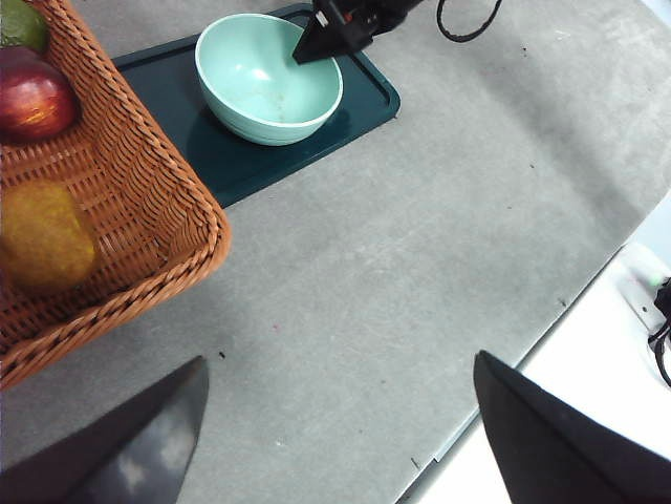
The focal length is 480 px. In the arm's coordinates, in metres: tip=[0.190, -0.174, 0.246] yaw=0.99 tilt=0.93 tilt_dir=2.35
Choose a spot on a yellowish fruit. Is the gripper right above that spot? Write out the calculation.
Yellowish fruit: pixel (41, 235)
Going straight down, the gripper lands at: (251, 474)
Error right in the image ≈ -0.140 m
Error up in the image ≈ 0.114 m
Image right, in the arm's axes = (cos(yaw), sin(yaw)) = (cos(0.99), sin(0.99)) = (0.549, 0.836)
Image up, in the arm's axes = (-sin(yaw), cos(yaw)) = (-0.836, 0.549)
Move = error right * image right + error up * image up = -0.140 * (0.549, 0.836) + 0.114 * (-0.836, 0.549) = (-0.172, -0.054) m
New position = tip + move = (0.190, -0.174) + (-0.172, -0.054) = (0.018, -0.228) m
Distance to move = sqrt((-0.172)^2 + (-0.054)^2) = 0.180 m
Lined up (within 0.02 m)? 0.180 >= 0.02, so no
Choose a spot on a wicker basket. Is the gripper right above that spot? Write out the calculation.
Wicker basket: pixel (158, 200)
Going straight down, the gripper lands at: (251, 474)
Error right in the image ≈ -0.086 m
Error up in the image ≈ 0.165 m
Image right, in the arm's axes = (cos(yaw), sin(yaw)) = (cos(0.99), sin(0.99)) = (0.549, 0.836)
Image up, in the arm's axes = (-sin(yaw), cos(yaw)) = (-0.836, 0.549)
Move = error right * image right + error up * image up = -0.086 * (0.549, 0.836) + 0.165 * (-0.836, 0.549) = (-0.185, 0.019) m
New position = tip + move = (0.190, -0.174) + (-0.185, 0.019) = (0.005, -0.155) m
Distance to move = sqrt((-0.185)^2 + 0.019^2) = 0.186 m
Lined up (within 0.02 m)? 0.186 >= 0.02, so no
